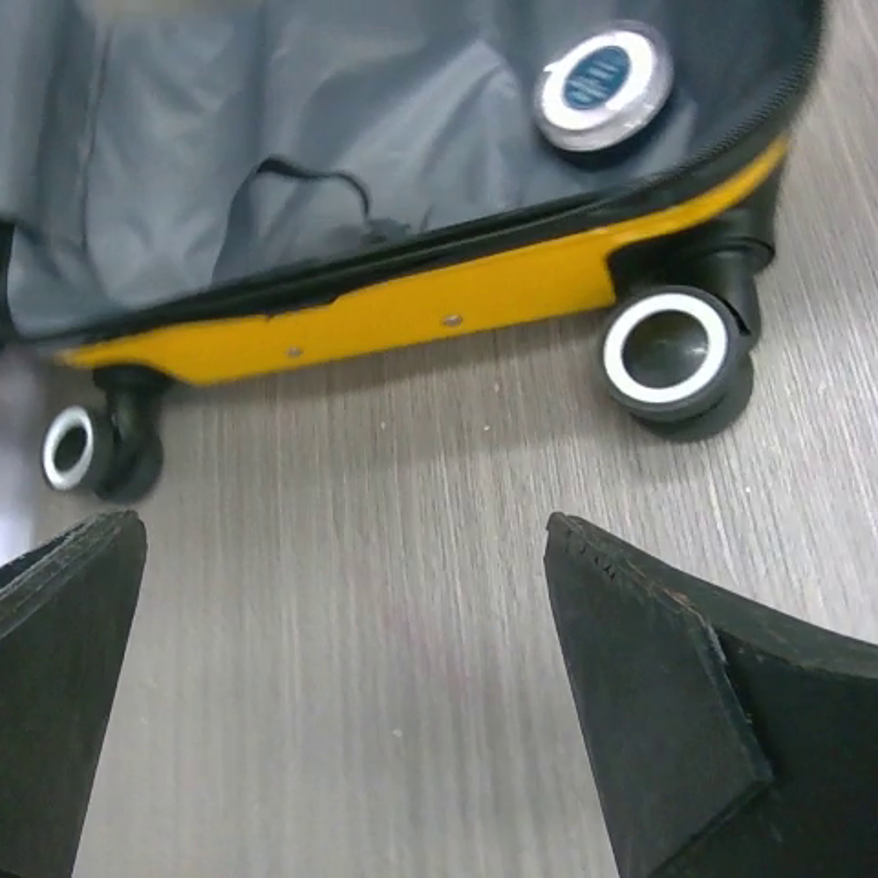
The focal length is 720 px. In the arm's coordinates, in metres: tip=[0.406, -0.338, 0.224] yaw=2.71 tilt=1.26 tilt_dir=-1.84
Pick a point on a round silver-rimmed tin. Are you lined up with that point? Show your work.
Round silver-rimmed tin: pixel (602, 83)
Going straight down, the gripper lands at: (555, 621)
Gap right in the picture ≈ 0.055 m
Gap up in the picture ≈ 0.248 m
Picture right, in the arm's axes = (cos(yaw), sin(yaw)) = (cos(2.71), sin(2.71)) = (-0.908, 0.418)
Picture up, in the arm's axes = (-sin(yaw), cos(yaw)) = (-0.418, -0.908)
Move = gap right × picture right + gap up × picture up = 0.055 × (-0.908, 0.418) + 0.248 × (-0.418, -0.908) = (-0.154, -0.202) m
New position = tip + move = (0.406, -0.338) + (-0.154, -0.202) = (0.252, -0.540) m
Length of the move = √((-0.154)² + (-0.202)²) = 0.254 m
Lined up (within 0.02 m)? 0.254 ≥ 0.02, so no
